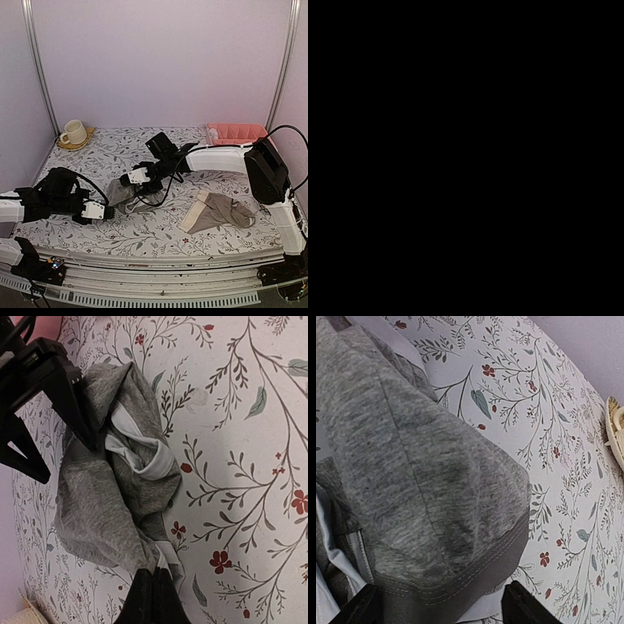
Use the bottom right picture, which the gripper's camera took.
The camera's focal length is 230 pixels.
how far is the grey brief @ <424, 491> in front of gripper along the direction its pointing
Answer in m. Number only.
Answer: 0.012
